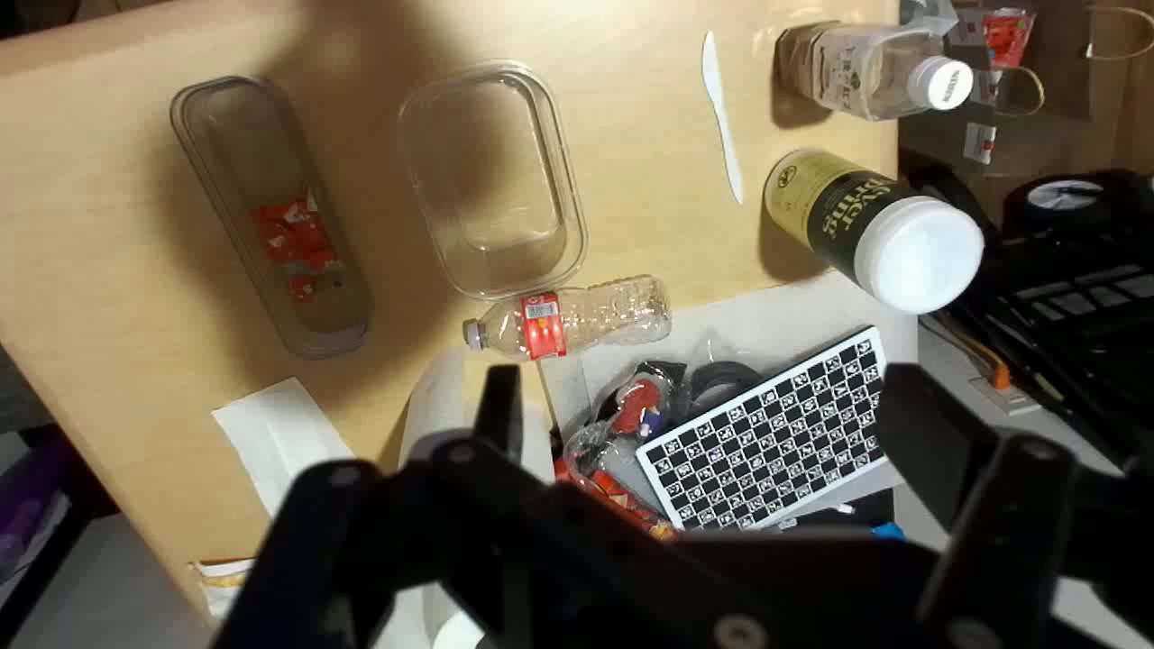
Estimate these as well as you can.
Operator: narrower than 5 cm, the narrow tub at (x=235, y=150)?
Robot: nope
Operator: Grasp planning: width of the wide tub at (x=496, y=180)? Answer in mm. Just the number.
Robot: 146
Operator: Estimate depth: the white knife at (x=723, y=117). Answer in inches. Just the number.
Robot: 24.6
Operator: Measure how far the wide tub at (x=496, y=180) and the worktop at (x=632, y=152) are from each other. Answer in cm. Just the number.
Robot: 13.2
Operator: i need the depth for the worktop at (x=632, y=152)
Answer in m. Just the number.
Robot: 0.628
